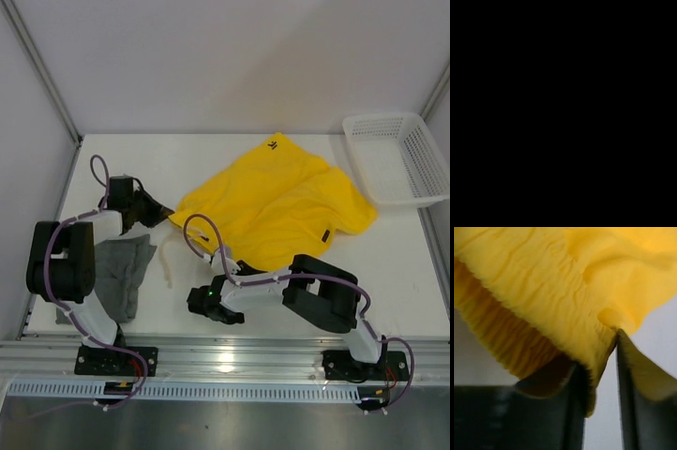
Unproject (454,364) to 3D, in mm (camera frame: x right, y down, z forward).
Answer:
(-62, 14, 152)

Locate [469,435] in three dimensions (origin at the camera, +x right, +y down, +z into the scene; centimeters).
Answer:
(-1.2, 1.2, 3.5)

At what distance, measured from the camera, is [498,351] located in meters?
0.130

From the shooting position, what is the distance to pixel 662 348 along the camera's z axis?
0.930ft

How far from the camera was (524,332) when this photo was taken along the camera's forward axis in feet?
0.424

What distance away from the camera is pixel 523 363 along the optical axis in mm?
130

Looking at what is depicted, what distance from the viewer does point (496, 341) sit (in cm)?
12.8

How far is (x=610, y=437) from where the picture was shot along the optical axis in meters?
0.228

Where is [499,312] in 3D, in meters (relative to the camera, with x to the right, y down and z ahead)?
(-0.031, -0.013, 0.125)

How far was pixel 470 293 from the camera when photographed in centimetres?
12.1

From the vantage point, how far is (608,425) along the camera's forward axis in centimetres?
22.5

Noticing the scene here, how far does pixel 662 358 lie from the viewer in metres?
0.285
